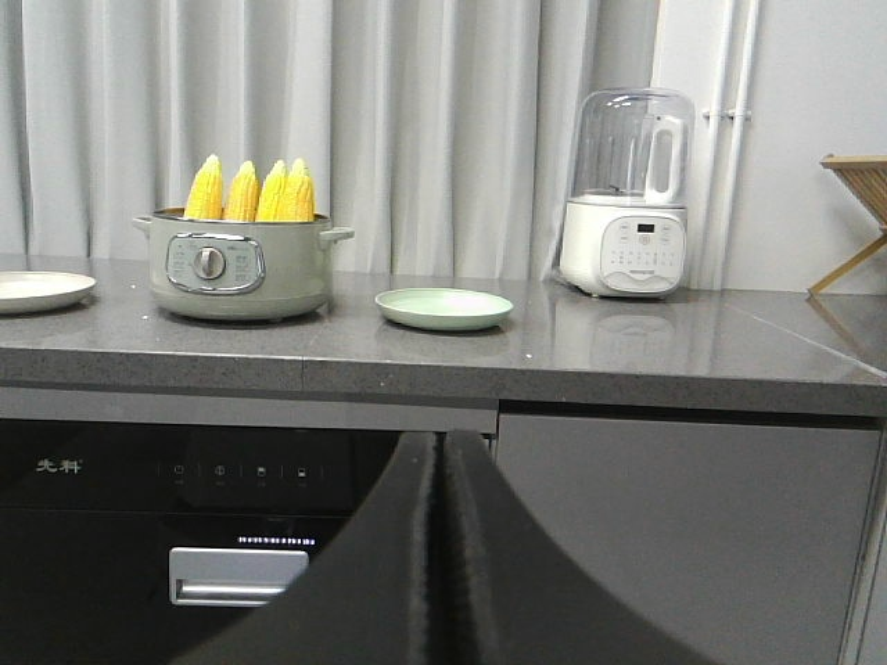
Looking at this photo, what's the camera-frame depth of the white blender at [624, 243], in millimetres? approx. 1173 mm
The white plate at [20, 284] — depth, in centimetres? approx. 101 cm
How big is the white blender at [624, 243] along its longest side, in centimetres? approx. 36 cm
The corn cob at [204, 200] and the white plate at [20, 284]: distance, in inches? approx. 12 in
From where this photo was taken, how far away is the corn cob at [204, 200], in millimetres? approx. 978 mm
